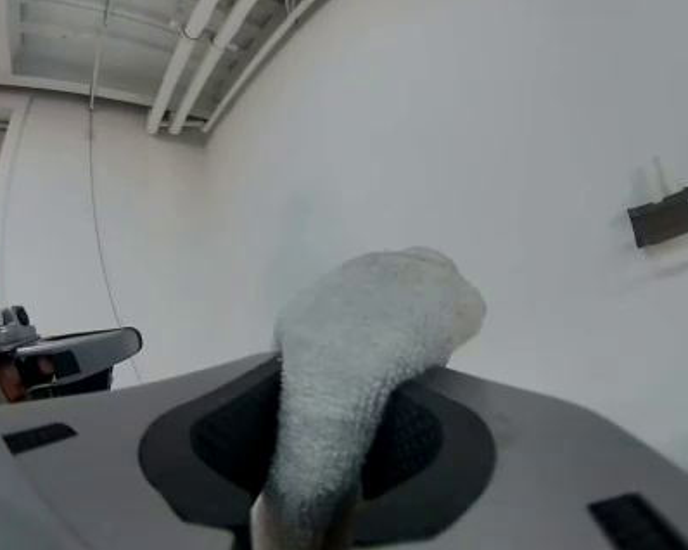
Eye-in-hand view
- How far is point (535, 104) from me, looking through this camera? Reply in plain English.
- Measured from the camera, point (535, 104) is 0.58 metres away.
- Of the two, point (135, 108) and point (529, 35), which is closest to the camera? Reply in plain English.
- The nearer to the camera, of point (135, 108) and point (529, 35), is point (529, 35).
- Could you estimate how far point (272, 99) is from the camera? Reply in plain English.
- Looking through the camera, point (272, 99) is about 1.34 metres away.
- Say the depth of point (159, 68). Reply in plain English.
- Measured from the camera, point (159, 68) is 1.37 metres away.
